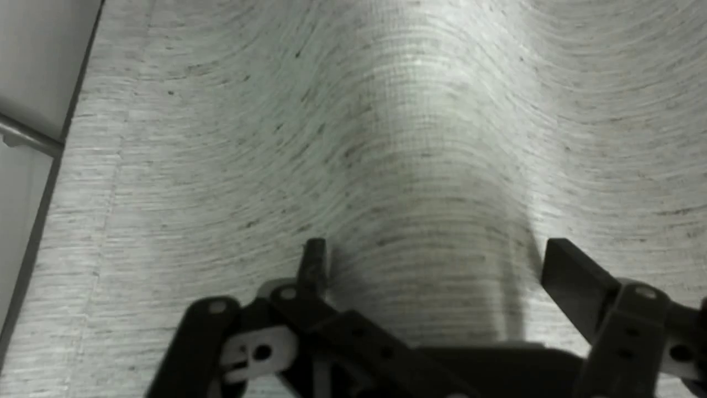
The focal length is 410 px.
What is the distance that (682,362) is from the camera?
113mm

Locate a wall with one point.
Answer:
(45,60)

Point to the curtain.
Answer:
(420, 121)

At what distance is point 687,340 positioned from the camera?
111 mm
